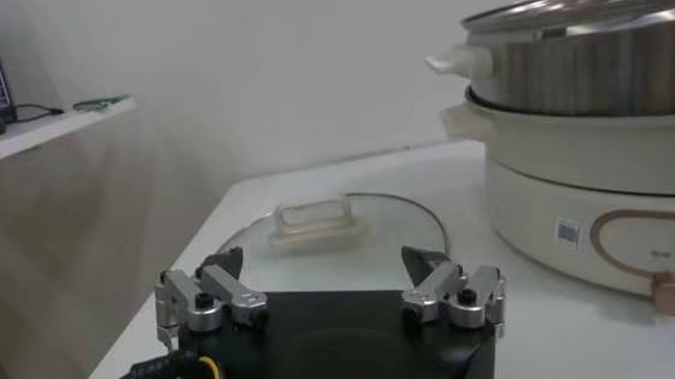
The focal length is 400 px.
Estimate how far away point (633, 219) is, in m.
0.274
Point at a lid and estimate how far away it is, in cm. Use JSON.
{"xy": [321, 246], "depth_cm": 47.8}
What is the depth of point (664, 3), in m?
0.221
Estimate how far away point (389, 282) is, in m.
0.386
